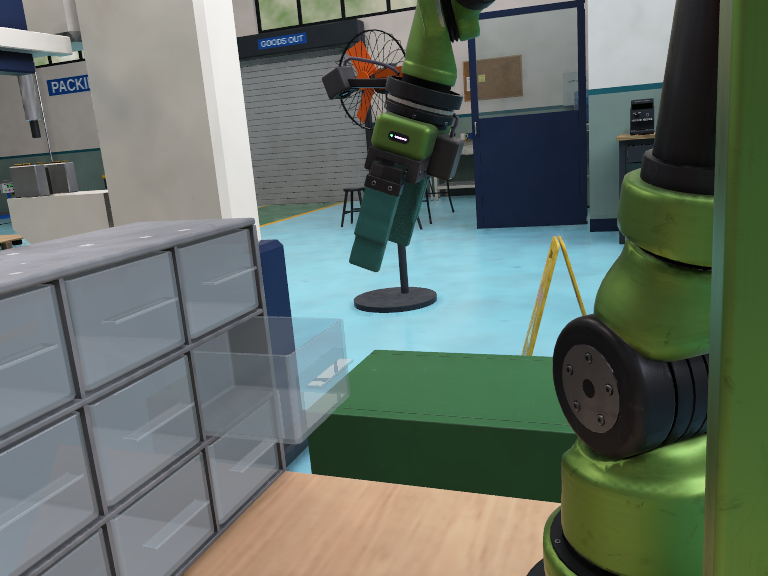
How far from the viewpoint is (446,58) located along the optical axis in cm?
55.5

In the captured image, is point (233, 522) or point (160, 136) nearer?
point (233, 522)

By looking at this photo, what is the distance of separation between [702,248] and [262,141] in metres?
11.765

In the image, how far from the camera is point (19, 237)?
8.455m

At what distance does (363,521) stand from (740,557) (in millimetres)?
516

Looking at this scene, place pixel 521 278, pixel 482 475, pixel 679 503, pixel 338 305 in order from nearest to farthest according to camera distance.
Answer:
pixel 679 503
pixel 482 475
pixel 338 305
pixel 521 278

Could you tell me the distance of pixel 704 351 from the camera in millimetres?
352

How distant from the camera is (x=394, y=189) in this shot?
55.6 cm

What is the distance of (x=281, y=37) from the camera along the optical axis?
10.726 m

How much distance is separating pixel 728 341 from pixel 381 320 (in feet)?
11.572

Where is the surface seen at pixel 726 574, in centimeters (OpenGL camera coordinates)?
(9.6, -8.0, -18.4)

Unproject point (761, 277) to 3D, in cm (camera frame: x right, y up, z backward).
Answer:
(9.4, 0.3, -16.3)

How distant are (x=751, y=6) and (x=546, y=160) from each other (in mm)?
6567

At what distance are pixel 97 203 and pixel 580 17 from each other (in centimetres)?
535.5

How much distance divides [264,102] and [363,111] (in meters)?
8.087

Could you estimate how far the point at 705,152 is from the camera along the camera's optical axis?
317 mm

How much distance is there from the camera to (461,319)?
3.581 meters

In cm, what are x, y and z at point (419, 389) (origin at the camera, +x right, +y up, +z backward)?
(5.3, -15.3, -98.8)

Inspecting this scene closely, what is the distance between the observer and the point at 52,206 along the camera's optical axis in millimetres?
2067

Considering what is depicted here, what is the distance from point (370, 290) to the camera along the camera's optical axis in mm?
4450

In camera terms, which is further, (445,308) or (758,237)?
(445,308)

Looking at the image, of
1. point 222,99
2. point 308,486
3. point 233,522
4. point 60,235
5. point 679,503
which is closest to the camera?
point 679,503

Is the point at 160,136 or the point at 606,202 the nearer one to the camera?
the point at 160,136
